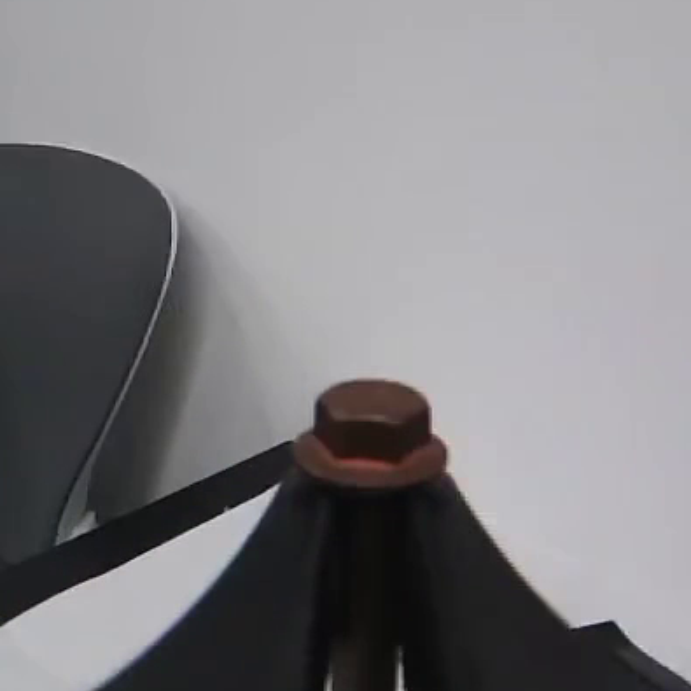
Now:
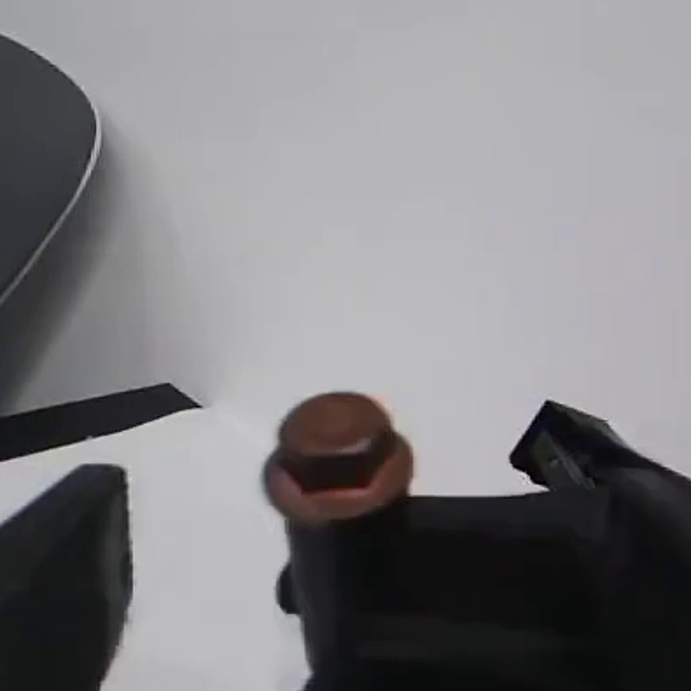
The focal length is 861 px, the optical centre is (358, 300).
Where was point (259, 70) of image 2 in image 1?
[309, 126]
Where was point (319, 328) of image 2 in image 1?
[421, 358]
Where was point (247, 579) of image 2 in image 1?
hidden
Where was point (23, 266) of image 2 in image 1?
[134, 362]
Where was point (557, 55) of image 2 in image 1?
[592, 38]
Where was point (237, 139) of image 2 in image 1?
[302, 196]
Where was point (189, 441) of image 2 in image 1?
hidden
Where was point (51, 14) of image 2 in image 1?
[111, 123]
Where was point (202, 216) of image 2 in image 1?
[286, 276]
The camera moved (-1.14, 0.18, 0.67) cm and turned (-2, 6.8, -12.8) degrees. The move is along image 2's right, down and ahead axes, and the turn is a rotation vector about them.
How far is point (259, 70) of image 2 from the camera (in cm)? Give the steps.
Same point in image 1: (309, 126)
Lens distortion: small
Corrected for the turn = (309, 126) rotated by (2, -6.8, 12.8) degrees = (250, 74)
Disparity in x = 250 - 259 = -9 px, too small to triangulate
Estimated depth ≈ 83.5 cm
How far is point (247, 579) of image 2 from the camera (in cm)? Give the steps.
Same point in image 1: hidden, so can't triangulate
Estimated depth ≈ 66.5 cm
